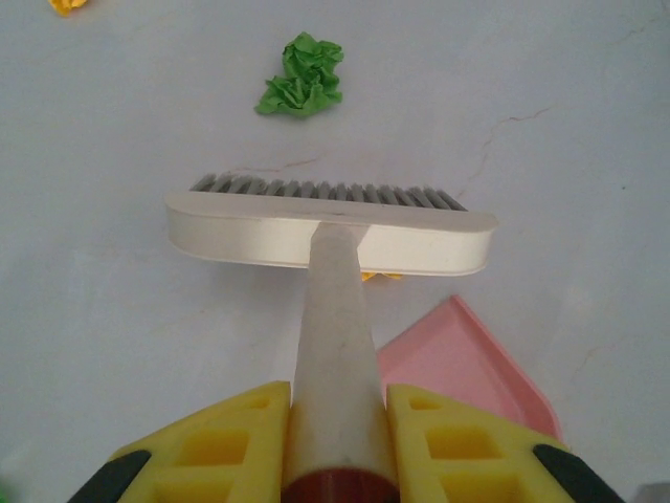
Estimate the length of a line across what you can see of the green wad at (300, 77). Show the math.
Physical span: about 6.2 cm
Opposite edges: (297, 116), (304, 33)
Apparent span = sqrt((304 - 297)^2 + (116 - 33)^2) = 83 px
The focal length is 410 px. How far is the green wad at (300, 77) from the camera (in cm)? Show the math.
Depth = focal length * physical span / apparent span = 410 * 6.2 / 83 = 30.6 cm
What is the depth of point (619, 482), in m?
0.311
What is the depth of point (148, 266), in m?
0.283
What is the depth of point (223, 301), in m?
0.287
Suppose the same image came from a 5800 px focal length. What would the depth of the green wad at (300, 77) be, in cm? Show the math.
Depth = focal length * physical span / apparent span = 5800 * 6.2 / 83 = 433.3 cm
